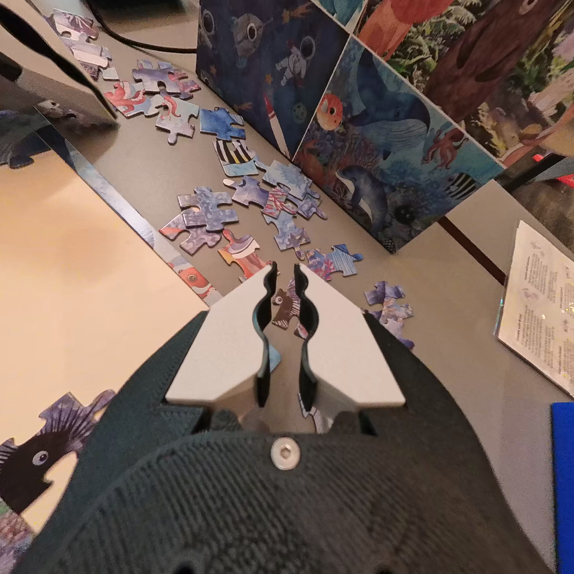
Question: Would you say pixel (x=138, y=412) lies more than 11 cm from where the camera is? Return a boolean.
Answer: False

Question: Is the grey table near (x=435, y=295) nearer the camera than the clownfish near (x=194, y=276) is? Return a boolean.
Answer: False

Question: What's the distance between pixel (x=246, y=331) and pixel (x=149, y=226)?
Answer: Around 16.2 cm.

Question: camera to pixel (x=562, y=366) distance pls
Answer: Around 27.0 cm.

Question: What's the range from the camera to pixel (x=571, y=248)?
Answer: Around 171.1 cm.

